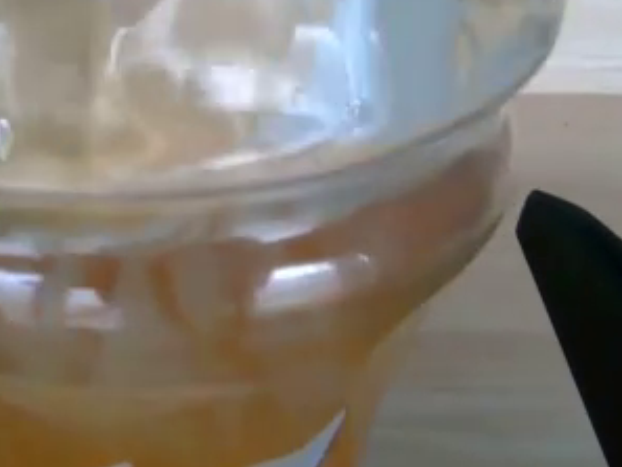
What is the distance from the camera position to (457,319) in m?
0.28

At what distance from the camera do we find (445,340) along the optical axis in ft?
0.89

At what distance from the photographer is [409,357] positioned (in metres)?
0.26

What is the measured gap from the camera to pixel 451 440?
0.767ft

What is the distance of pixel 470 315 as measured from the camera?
28.4 centimetres

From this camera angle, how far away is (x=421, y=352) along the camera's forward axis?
26.4 centimetres

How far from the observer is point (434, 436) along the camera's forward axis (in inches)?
9.20
